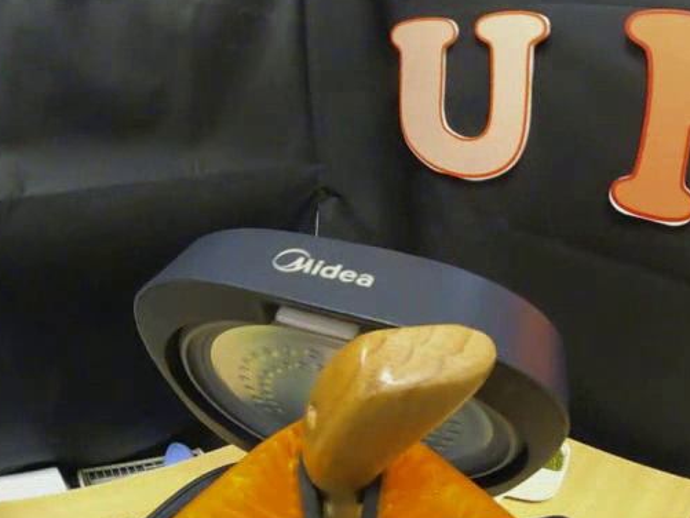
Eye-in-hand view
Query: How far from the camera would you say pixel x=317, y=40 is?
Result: 97.1 cm
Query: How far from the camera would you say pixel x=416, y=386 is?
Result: 8.5 cm
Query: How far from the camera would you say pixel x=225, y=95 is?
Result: 86.3 cm
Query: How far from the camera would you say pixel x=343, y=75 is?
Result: 96.7 cm
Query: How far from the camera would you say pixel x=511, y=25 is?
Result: 60.0 cm
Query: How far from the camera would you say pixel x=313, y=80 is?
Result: 101.4 cm
